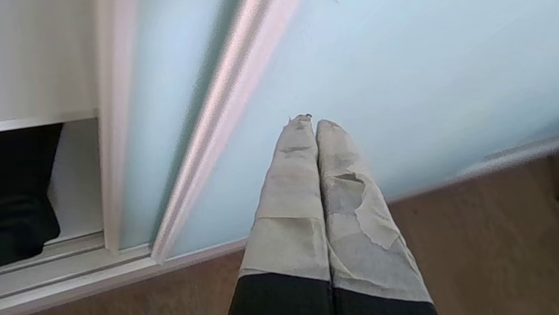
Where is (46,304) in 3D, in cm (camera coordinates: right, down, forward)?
(-45.8, 28.9, 83.1)

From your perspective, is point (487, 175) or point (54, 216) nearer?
point (54, 216)

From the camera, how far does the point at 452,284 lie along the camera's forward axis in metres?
1.197

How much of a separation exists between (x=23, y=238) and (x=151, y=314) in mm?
310

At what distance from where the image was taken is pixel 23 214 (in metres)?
0.704

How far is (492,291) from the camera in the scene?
1.216 m

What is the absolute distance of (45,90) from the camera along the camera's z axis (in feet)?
1.390

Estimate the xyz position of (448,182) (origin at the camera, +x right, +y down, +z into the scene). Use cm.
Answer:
(54.1, 7.8, 137.3)

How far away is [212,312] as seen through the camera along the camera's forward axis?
952 mm

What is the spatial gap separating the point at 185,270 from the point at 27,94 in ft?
2.098

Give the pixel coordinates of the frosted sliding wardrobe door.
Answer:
(443, 33)

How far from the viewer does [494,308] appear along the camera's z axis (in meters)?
1.192

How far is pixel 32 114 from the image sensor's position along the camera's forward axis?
1.378ft

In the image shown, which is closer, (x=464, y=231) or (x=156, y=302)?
(x=156, y=302)

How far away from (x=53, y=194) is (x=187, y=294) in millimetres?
353

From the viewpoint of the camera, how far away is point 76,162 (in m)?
0.897

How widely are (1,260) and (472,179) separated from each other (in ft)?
4.282

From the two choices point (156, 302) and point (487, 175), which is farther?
point (487, 175)
